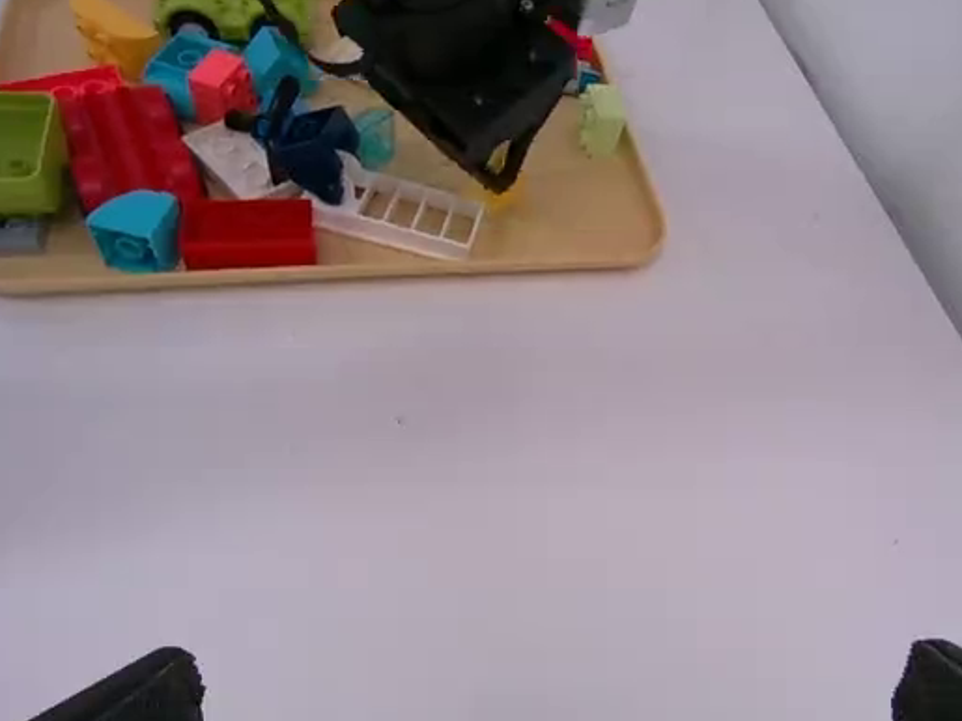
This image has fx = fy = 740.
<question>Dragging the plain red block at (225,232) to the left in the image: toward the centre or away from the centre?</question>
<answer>away from the centre</answer>
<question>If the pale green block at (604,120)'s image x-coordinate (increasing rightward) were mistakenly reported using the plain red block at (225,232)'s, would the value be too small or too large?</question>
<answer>too small</answer>
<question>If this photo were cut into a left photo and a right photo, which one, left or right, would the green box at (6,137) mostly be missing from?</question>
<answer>right</answer>
